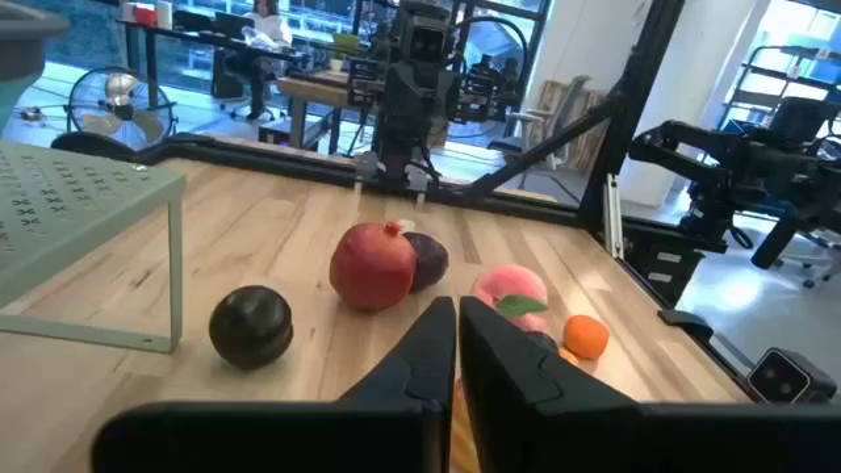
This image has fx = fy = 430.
For my lab report, what is the width of the red fruit at (372,262) (mm)? Leave out the unit.
77
For my lab report, what is the width of the small orange fruit at (585,330) (mm)? Leave out the unit.
41
Of the red fruit at (372,262) and the dark purple fruit at (430,251), which lies nearer to the camera?
red fruit
distance camera the small orange fruit at (585,330)
Give it in mm. Leave out the unit.
414
